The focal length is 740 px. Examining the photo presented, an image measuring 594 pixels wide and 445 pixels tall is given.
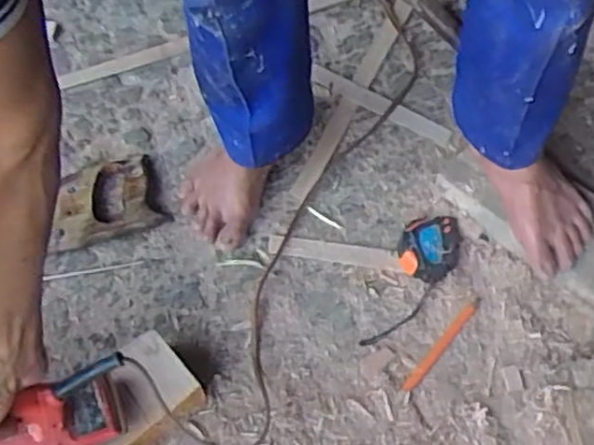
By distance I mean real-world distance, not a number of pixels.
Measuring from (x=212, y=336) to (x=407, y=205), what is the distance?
0.320 m

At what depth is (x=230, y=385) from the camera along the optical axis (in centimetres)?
87.7

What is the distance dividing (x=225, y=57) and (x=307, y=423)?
0.419 metres

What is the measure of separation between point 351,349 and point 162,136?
0.419 metres

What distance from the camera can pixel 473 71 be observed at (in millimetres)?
794

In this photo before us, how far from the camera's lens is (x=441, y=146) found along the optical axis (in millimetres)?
1063

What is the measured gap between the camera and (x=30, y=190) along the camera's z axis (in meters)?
0.494

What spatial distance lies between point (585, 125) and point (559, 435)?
0.483 metres

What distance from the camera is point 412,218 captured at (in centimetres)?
100.1

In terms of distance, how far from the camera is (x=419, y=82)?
111.8cm

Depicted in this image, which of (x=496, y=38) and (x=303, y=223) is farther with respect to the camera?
(x=303, y=223)

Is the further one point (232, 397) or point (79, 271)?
point (79, 271)

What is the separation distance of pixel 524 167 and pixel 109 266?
0.539 metres

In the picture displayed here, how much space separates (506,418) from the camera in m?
0.846

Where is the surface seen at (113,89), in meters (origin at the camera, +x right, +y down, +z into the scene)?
(-0.274, -0.199, 1.105)

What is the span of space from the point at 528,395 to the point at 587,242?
0.205 metres

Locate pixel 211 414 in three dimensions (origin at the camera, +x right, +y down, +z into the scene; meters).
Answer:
(-0.099, 0.223, 0.856)

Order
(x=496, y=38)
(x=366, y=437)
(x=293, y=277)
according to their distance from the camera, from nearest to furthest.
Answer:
(x=496, y=38) < (x=366, y=437) < (x=293, y=277)

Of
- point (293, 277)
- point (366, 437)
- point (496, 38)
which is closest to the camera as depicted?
point (496, 38)

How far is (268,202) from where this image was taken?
101.3 centimetres

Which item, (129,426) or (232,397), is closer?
(129,426)

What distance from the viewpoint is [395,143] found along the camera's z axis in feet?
3.510

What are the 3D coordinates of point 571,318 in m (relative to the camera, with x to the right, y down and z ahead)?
(0.347, 0.121, 0.924)
